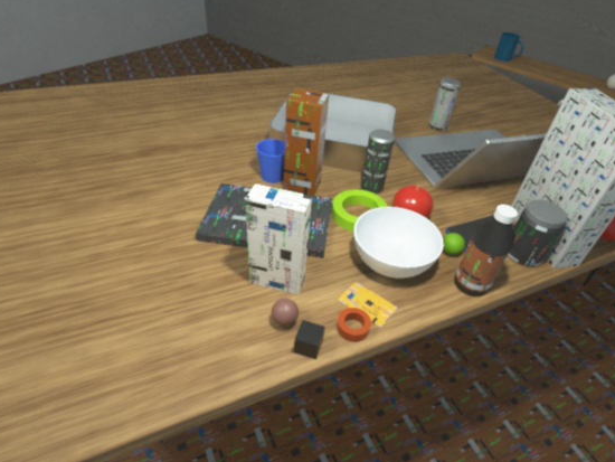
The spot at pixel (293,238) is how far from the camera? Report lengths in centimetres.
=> around 61.2 centimeters
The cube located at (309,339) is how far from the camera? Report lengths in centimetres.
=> around 58.6 centimeters
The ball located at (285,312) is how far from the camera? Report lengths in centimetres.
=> around 61.6 centimeters
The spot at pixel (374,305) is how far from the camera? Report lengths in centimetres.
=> around 68.3 centimeters
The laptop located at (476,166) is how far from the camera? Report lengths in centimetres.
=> around 86.3 centimeters
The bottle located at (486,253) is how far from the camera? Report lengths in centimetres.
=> around 64.7 centimeters
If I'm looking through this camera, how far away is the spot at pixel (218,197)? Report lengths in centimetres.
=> around 84.9 centimeters
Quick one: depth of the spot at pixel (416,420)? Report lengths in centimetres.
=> around 143.1 centimeters
